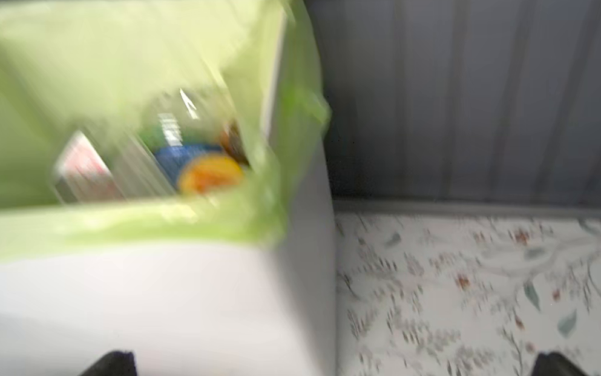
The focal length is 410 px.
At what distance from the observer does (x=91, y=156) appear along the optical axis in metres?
0.301

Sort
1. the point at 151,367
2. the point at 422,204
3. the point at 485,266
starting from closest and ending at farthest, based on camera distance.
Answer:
the point at 151,367
the point at 485,266
the point at 422,204

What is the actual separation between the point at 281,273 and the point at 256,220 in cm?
4.9

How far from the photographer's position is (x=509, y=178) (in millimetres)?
489

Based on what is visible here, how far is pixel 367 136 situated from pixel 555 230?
0.246 meters

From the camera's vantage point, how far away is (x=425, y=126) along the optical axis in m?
0.456

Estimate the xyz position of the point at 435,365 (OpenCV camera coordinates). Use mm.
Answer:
(136, 163, 413)

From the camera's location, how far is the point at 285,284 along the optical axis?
230mm

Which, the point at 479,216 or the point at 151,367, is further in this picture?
the point at 479,216

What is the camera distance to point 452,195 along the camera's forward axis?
0.536m

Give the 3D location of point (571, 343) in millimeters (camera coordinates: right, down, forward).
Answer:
(267, 142, 394)

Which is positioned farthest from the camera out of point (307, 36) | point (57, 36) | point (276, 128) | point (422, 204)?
point (422, 204)

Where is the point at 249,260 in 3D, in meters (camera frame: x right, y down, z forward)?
(-0.023, 0.031, 0.201)

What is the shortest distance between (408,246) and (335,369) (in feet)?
0.526

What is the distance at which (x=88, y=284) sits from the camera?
226 millimetres

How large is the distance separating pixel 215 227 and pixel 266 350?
5.70 inches

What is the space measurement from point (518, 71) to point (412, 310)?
0.849 ft

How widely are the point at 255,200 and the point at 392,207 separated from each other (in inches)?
15.44

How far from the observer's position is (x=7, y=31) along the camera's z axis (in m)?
0.350

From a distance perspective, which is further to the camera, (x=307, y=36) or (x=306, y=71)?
(x=307, y=36)

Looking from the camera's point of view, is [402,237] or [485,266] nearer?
[485,266]

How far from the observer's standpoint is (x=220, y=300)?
0.235 m

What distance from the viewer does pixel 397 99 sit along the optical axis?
1.432 feet
